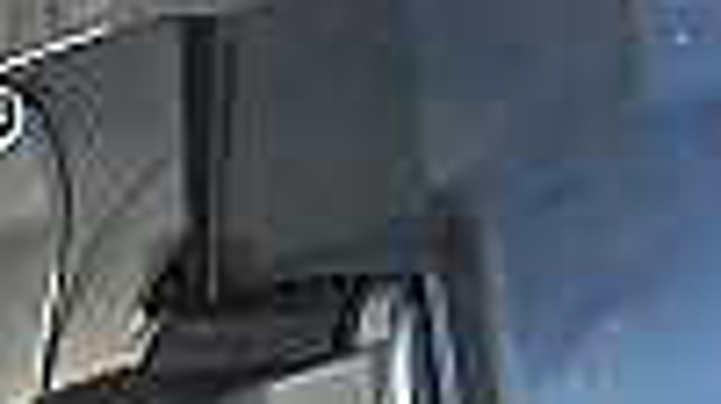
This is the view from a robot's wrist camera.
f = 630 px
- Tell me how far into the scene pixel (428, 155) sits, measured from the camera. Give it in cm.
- It's roughly 42.2 cm from the lens.
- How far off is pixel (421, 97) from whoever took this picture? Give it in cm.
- That's 43.1 cm.
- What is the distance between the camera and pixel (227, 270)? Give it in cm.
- I'd estimate 49.1 cm.
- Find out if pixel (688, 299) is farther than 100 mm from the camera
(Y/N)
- Y.
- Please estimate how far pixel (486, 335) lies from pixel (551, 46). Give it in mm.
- About 189 mm, straight-line.
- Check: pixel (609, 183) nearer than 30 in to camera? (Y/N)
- Y.
